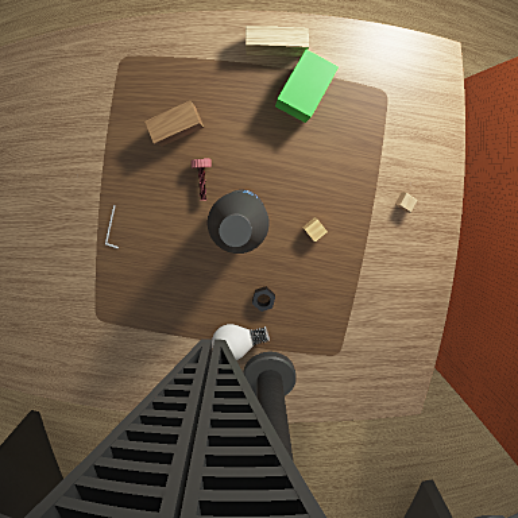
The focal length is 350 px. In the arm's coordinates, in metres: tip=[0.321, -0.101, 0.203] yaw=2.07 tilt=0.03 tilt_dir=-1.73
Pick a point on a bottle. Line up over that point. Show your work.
Bottle: at (238, 224)
Where the gripper would land: (239, 240)
Gap right in the picture ≈ -0.001 m
Gap up in the picture ≈ 0.014 m
Picture right, in the arm's axes = (cos(yaw), sin(yaw)) = (cos(2.07), sin(2.07)) = (-0.479, 0.878)
Picture up, in the arm's axes = (-sin(yaw), cos(yaw)) = (-0.878, -0.479)
Move = gap right * picture right + gap up * picture up = -0.001 * (-0.479, 0.878) + 0.014 * (-0.878, -0.479) = (-0.012, -0.008) m
Goal = tip + move = (0.321, -0.101) + (-0.012, -0.008) = (0.309, -0.109) m
Distance to move = sqrt((-0.012)^2 + (-0.008)^2) = 0.014 m
Lined up before moving (within 0.02 m)? 0.014 < 0.02, so yes
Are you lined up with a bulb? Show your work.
Bulb: at (240, 339)
Where the gripper would land: (239, 240)
Gap right in the picture ≈ -0.005 m
Gap up in the picture ≈ -0.175 m
Picture right, in the arm's axes = (cos(yaw), sin(yaw)) = (cos(2.07), sin(2.07)) = (-0.479, 0.878)
Picture up, in the arm's axes = (-sin(yaw), cos(yaw)) = (-0.878, -0.479)
Move = gap right * picture right + gap up * picture up = -0.005 * (-0.479, 0.878) + (-0.175) * (-0.878, -0.479) = (0.156, 0.079) m
Goal = tip + move = (0.321, -0.101) + (0.156, 0.079) = (0.477, -0.022) m
Distance to move = sqrt(0.156^2 + 0.079^2) = 0.175 m
Lined up (within 0.02 m)? 0.175 >= 0.02, so no
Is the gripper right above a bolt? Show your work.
Bolt: at (201, 174)
Where the gripper would land: (239, 240)
Gap right in the picture ≈ -0.061 m
Gap up in the picture ≈ 0.065 m
Picture right, in the arm's axes = (cos(yaw), sin(yaw)) = (cos(2.07), sin(2.07)) = (-0.479, 0.878)
Picture up, in the arm's axes = (-sin(yaw), cos(yaw)) = (-0.878, -0.479)
Move = gap right * picture right + gap up * picture up = -0.061 * (-0.479, 0.878) + 0.065 * (-0.878, -0.479) = (-0.028, -0.085) m
Goal = tip + move = (0.321, -0.101) + (-0.028, -0.085) = (0.293, -0.186) m
Distance to move = sqrt((-0.028)^2 + (-0.085)^2) = 0.089 m
Lined up (within 0.02 m)? 0.089 >= 0.02, so no
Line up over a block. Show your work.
Block: at (314, 229)
Where the gripper would land: (239, 240)
Gap right in the picture ≈ 0.102 m
Gap up in the picture ≈ -0.013 m, ignoring height (the point only appears above the landing spot because of the viewpoint)
Picture right, in the arm's axes = (cos(yaw), sin(yaw)) = (cos(2.07), sin(2.07)) = (-0.479, 0.878)
Picture up, in the arm's axes = (-sin(yaw), cos(yaw)) = (-0.878, -0.479)
Move = gap right * picture right + gap up * picture up = 0.102 * (-0.479, 0.878) + (-0.013) * (-0.878, -0.479) = (-0.037, 0.096) m
Goal = tip + move = (0.321, -0.101) + (-0.037, 0.096) = (0.284, -0.005) m
Distance to move = sqrt((-0.037)^2 + 0.096^2) = 0.103 m
Lined up before moving (within 0.02 m)? 0.103 >= 0.02, so no
